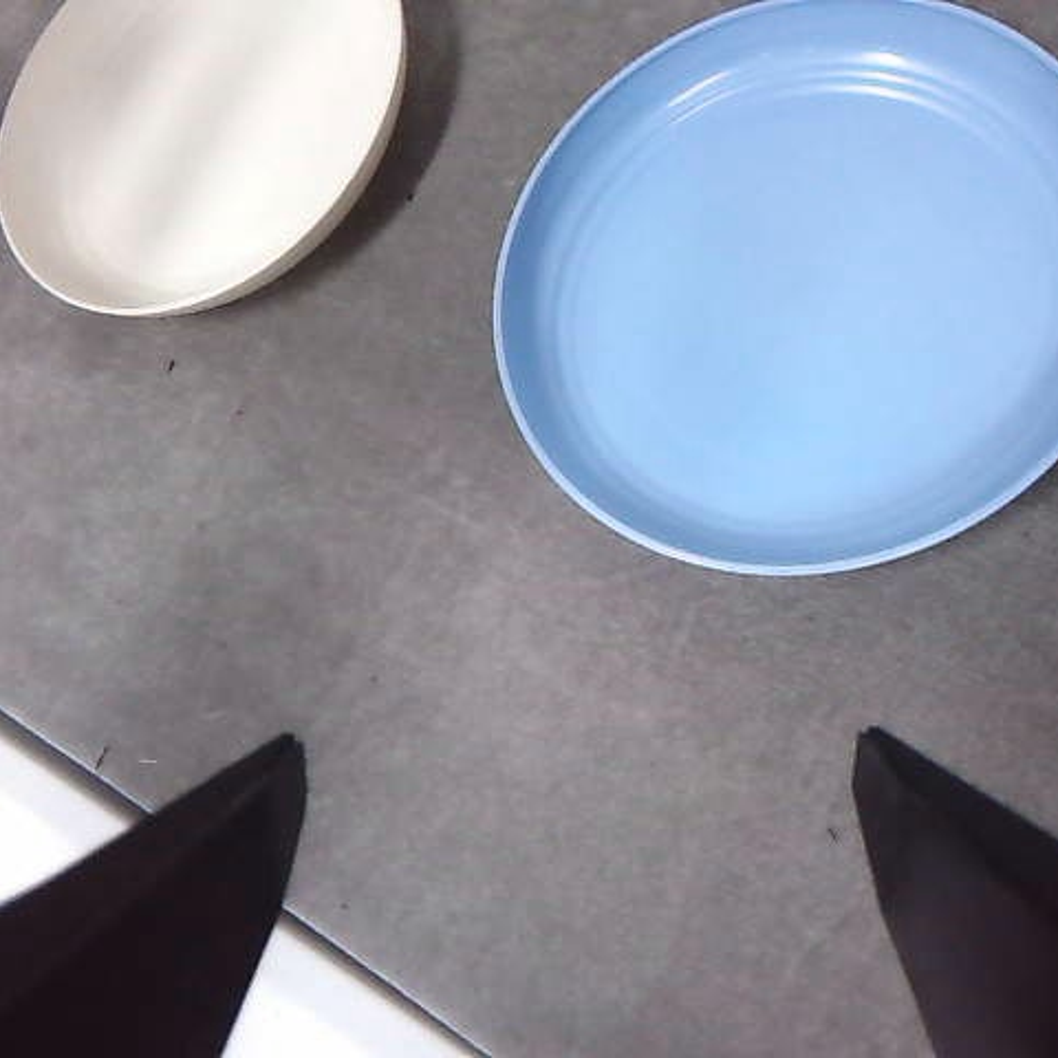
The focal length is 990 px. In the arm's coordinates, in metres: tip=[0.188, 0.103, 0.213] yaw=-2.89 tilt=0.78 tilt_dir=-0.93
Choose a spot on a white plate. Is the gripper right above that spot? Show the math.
White plate: pixel (188, 142)
Going straight down, the gripper lands at: (805, 829)
Error right in the image ≈ -0.242 m
Error up in the image ≈ 0.286 m
Image right, in the arm's axes = (cos(yaw), sin(yaw)) = (cos(-2.89), sin(-2.89)) = (-0.969, -0.249)
Image up, in the arm's axes = (-sin(yaw), cos(yaw)) = (0.249, -0.969)
Move = error right × image right + error up × image up = -0.242 × (-0.969, -0.249) + 0.286 × (0.249, -0.969) = (0.306, -0.217) m
Goal = tip + move = (0.188, 0.103) + (0.306, -0.217) = (0.494, -0.114) m
Distance to move = √(0.306² + (-0.217)²) = 0.375 m
Lined up (within 0.02 m)? 0.375 ≥ 0.02, so no
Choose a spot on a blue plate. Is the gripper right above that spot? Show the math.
Blue plate: pixel (823, 263)
Going straight down, the gripper lands at: (805, 829)
Error right in the image ≈ 0.019 m
Error up in the image ≈ 0.182 m
Image right, in the arm's axes = (cos(yaw), sin(yaw)) = (cos(-2.89), sin(-2.89)) = (-0.969, -0.249)
Image up, in the arm's axes = (-sin(yaw), cos(yaw)) = (0.249, -0.969)
Move = error right × image right + error up × image up = 0.019 × (-0.969, -0.249) + 0.182 × (0.249, -0.969) = (0.027, -0.181) m
Goal = tip + move = (0.188, 0.103) + (0.027, -0.181) = (0.215, -0.078) m
Distance to move = √(0.027² + (-0.181)²) = 0.183 m
Lined up (within 0.02 m)? 0.183 ≥ 0.02, so no
